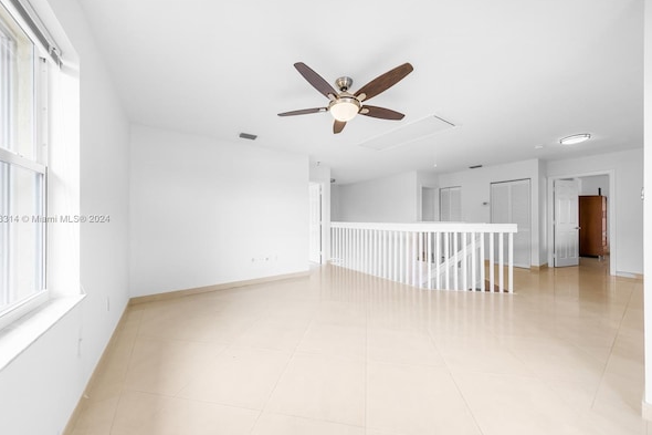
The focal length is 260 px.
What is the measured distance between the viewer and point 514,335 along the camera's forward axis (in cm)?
221

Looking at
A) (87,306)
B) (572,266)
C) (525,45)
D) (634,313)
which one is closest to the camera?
(87,306)

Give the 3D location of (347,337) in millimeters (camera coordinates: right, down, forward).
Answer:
(179, 1010, 2176)

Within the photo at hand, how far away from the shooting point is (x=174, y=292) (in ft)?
10.8

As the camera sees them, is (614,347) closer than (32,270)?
No

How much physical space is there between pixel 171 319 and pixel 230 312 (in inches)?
21.9

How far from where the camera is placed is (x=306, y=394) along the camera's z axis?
1.46 m

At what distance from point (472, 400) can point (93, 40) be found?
10.3ft

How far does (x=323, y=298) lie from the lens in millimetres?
3286

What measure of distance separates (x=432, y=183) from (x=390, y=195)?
44.8 inches

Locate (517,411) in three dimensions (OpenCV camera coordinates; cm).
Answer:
(99, 100, 135)

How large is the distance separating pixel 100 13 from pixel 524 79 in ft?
10.0

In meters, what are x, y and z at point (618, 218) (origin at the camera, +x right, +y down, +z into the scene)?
(5.17, 0.02, 4.66)

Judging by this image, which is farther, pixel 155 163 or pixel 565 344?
pixel 155 163

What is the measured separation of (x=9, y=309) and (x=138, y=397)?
0.81 m

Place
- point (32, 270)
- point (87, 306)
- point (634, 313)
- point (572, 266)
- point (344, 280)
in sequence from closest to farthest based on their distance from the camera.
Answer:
point (32, 270)
point (87, 306)
point (634, 313)
point (344, 280)
point (572, 266)

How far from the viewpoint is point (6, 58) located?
1.06 meters

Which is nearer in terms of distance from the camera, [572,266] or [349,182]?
[572,266]

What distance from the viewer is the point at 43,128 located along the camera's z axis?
1267mm

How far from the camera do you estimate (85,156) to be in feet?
4.79

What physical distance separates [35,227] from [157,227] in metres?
2.12

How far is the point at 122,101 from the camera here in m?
2.51

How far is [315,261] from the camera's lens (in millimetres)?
6009
